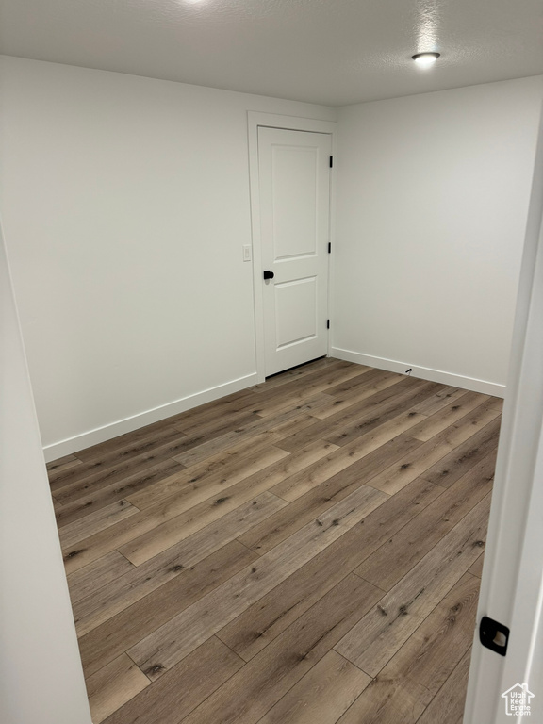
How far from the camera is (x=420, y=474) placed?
10.0ft

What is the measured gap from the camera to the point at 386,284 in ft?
15.4

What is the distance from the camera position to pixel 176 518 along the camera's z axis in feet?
8.89

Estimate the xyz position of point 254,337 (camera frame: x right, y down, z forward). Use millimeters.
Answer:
(-156, -223, 4465)

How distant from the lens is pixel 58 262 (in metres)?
3.09

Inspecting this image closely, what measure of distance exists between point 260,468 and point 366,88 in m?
2.89

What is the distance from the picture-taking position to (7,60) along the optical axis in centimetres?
268

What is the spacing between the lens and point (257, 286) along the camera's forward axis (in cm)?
436

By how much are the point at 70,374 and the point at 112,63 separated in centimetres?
190

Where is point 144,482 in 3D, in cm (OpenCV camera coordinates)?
(-78, 74, 308)

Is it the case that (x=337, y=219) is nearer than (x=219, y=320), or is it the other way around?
(x=219, y=320)

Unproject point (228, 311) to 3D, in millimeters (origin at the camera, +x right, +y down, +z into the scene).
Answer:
(-359, -422, 4184)

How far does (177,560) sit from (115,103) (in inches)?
108

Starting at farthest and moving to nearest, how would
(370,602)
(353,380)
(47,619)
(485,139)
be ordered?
(353,380) > (485,139) > (370,602) > (47,619)

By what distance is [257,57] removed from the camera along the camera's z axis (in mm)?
2795

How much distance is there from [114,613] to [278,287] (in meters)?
3.13

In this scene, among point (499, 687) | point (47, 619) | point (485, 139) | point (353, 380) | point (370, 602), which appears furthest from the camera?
point (353, 380)

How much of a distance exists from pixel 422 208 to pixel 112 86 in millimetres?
2584

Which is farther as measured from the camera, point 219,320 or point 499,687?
point 219,320

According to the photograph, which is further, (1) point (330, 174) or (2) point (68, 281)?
(1) point (330, 174)

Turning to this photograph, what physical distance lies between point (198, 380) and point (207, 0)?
106 inches

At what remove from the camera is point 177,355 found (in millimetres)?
3891

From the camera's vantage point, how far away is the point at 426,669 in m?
1.81
